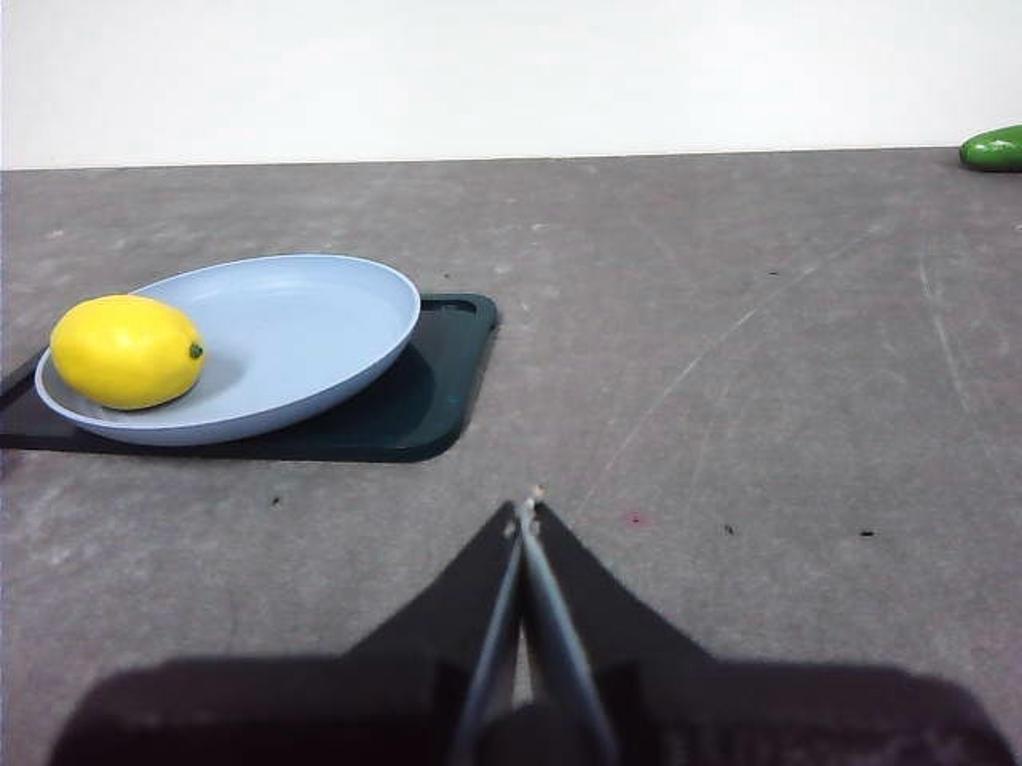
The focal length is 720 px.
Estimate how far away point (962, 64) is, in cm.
65.7
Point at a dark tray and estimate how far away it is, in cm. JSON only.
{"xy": [409, 415], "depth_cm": 36.3}
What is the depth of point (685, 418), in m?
0.356
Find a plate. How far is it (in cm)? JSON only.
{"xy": [304, 327], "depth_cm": 43.5}
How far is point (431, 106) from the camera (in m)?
0.731
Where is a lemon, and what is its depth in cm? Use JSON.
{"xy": [125, 351], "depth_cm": 34.3}
